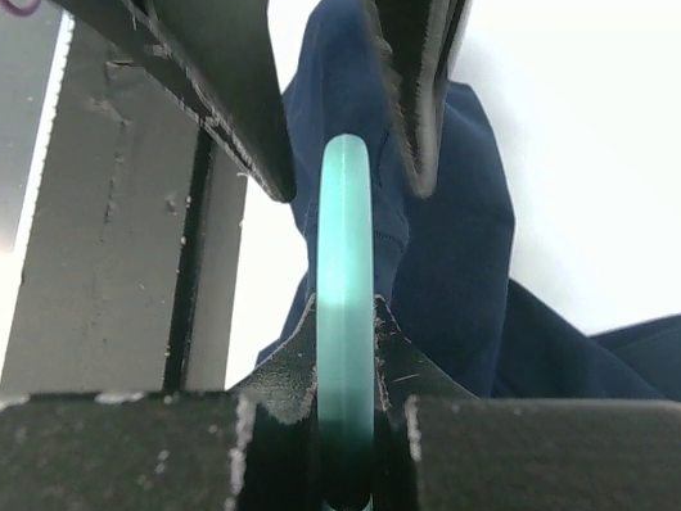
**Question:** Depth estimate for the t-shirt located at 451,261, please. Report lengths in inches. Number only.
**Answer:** 10.5

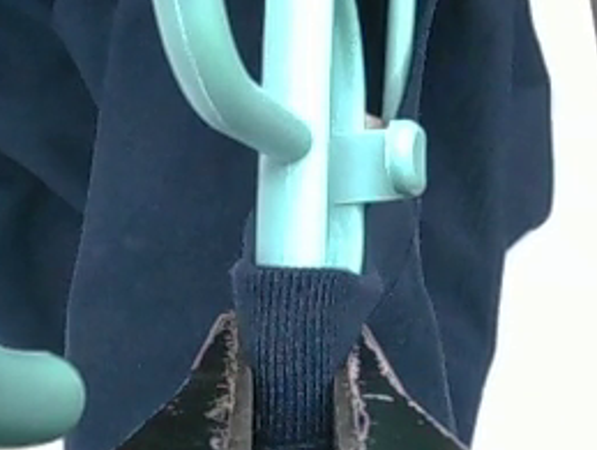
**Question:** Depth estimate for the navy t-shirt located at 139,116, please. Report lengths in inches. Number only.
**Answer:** 10.5

